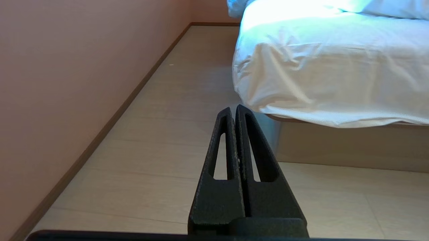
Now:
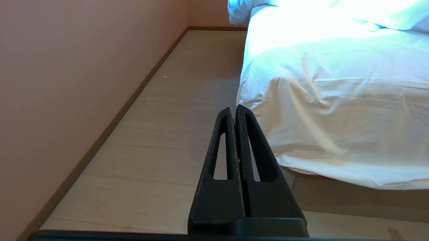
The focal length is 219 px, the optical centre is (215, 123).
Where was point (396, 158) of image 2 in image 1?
[349, 105]
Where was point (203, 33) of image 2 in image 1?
[205, 28]
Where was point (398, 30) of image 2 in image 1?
[355, 13]
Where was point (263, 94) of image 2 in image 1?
[251, 55]
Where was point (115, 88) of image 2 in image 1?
[129, 70]
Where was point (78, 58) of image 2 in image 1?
[103, 41]
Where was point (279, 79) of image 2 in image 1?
[262, 44]
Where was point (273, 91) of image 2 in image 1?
[258, 53]
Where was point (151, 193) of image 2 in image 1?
[163, 151]
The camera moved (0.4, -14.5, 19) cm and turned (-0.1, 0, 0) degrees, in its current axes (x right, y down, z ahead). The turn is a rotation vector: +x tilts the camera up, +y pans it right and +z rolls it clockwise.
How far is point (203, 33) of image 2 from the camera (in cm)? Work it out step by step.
In image 1: (205, 28)
Lens distortion: small
Corrected for the turn = (205, 28) rotated by (0.1, 0, 0) degrees = (205, 28)
Disparity in y = 28 - 33 = -5 px, too small to triangulate
Depth ≈ 243.2 cm
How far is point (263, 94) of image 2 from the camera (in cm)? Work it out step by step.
In image 1: (251, 55)
Lens distortion: small
Corrected for the turn = (251, 55) rotated by (0.1, 0, 0) degrees = (251, 55)
Disparity in y = 55 - 94 = -39 px
Pixels from centre = 55 - 123 = -68 px
Depth = (focal length × move down - pixels from centre × move ahead) / disparity = (219 × (-14.5) - (-68) × 19) / (-39) = (-3175.5 - (-1292)) / (-39) = -1883.5 / (-39) = 48.3 cm
